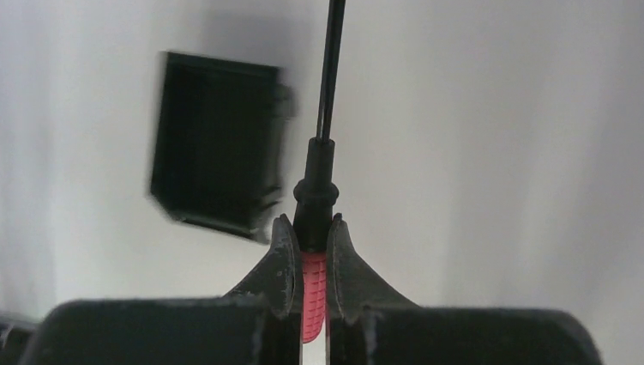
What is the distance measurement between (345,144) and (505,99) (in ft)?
0.54

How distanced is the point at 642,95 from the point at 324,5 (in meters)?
0.31

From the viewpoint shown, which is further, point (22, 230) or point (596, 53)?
point (22, 230)

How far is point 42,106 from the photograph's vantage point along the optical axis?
45.7 cm

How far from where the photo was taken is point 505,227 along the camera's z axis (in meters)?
0.38

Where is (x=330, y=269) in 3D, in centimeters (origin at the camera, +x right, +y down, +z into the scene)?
(0.2, 2.2, 9.3)

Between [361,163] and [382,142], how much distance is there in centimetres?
3.2

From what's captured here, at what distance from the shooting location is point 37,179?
47.3cm

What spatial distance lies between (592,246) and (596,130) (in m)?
0.11

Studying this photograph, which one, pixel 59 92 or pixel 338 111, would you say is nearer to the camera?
pixel 338 111

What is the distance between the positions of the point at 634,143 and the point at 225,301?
0.44m

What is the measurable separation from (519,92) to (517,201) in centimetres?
10.7

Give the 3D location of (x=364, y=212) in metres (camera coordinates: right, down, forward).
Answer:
(0.045, 0.033, 0.401)

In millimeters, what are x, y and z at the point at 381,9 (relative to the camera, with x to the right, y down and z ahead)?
(59, -173, 369)

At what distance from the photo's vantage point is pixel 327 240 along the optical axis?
0.11 m

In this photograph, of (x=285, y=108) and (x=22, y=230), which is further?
(x=22, y=230)

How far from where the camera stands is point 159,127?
360 millimetres

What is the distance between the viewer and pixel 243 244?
0.43 m

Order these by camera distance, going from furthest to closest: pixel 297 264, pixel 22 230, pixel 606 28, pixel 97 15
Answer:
pixel 22 230 → pixel 97 15 → pixel 606 28 → pixel 297 264

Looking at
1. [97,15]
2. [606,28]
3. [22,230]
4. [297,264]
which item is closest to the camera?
[297,264]

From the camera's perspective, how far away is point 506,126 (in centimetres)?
36.3

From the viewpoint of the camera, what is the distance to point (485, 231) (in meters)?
0.38

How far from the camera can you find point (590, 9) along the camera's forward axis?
1.103 ft
